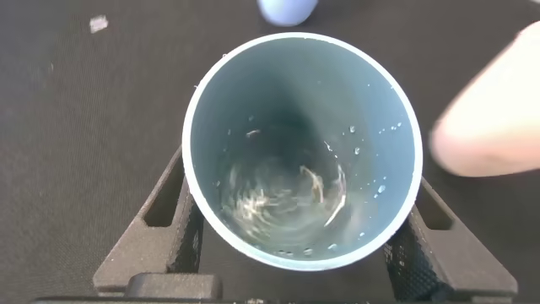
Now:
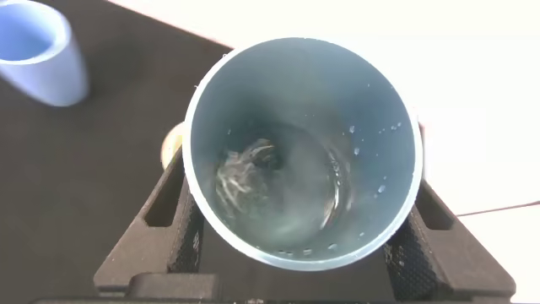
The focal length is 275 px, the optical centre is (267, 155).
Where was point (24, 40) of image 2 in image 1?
out of view
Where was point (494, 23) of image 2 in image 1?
out of view
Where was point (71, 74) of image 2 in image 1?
out of view
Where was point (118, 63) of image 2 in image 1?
out of view
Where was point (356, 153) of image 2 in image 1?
moved
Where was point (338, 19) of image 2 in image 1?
out of view
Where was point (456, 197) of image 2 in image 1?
out of view
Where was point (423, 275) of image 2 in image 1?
on the gripper
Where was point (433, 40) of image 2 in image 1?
out of view
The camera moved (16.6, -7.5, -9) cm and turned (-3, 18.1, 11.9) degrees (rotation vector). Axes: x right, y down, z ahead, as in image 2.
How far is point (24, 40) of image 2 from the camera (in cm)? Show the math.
Same point in image 1: out of view, so can't triangulate
Depth ≈ 30.2 cm
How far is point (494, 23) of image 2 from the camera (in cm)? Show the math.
Same point in image 1: out of view, so can't triangulate
Depth ≈ 35.7 cm
